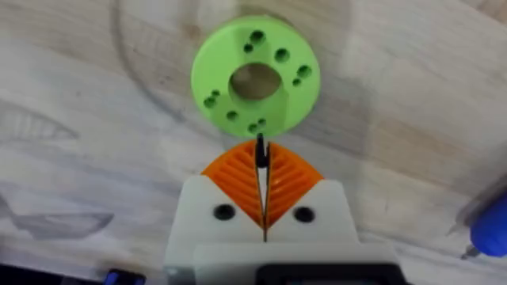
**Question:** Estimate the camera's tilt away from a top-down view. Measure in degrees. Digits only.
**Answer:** 37

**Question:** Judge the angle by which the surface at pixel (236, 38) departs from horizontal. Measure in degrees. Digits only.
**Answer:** 2

